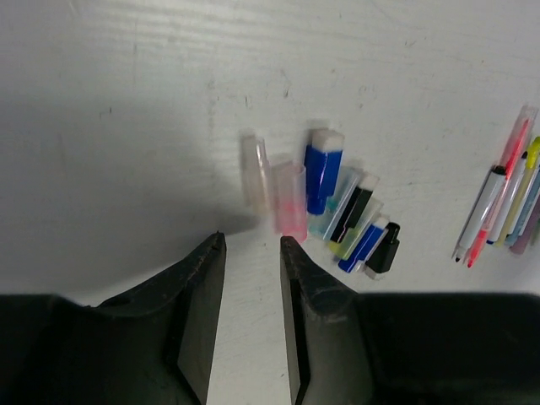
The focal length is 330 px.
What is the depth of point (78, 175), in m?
0.110
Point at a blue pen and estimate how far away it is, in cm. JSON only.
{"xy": [325, 151], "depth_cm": 14.4}
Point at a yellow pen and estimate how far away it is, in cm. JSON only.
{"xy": [533, 151], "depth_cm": 25.8}
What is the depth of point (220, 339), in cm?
18.5
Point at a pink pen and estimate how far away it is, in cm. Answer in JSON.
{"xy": [520, 135], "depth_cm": 23.9}
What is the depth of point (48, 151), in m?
0.103
